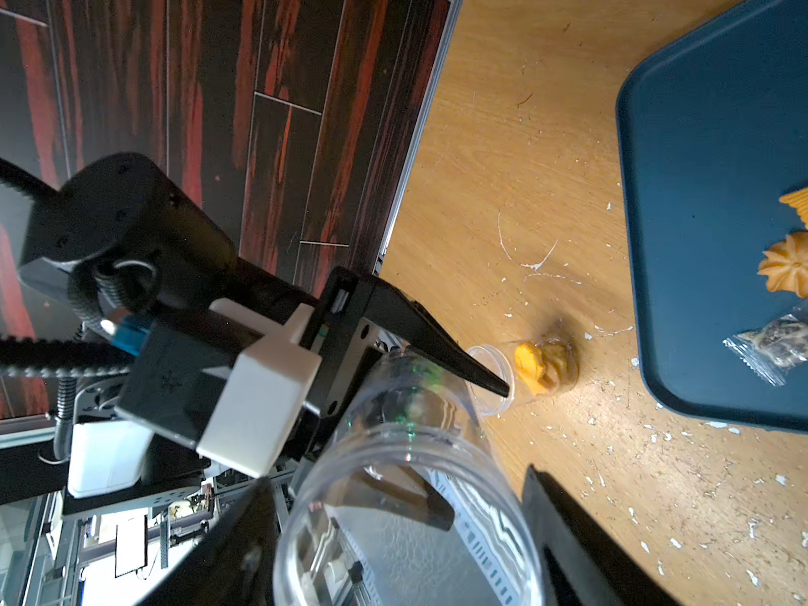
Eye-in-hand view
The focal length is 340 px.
Identify the one nearer the gripper fingertips: the small packet or the blue tray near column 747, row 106.
=> The small packet
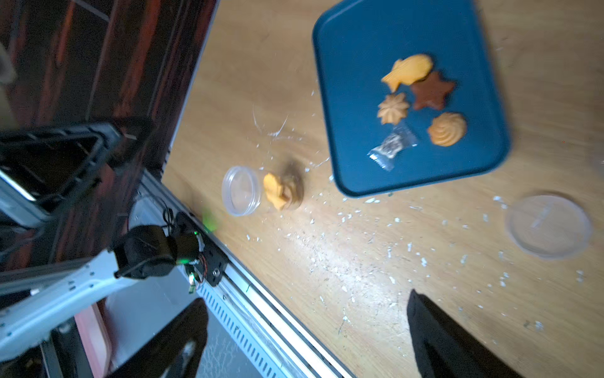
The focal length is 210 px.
Identify the one nearer the gripper fingertips: the brown star near column 431, row 89 or the blue tray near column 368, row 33.
=> The brown star
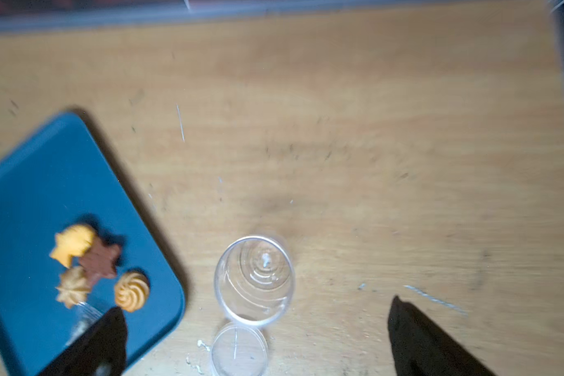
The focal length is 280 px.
Identify the one nearer the gripper fingertips: the brown star or the blue tray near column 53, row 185.
=> The brown star
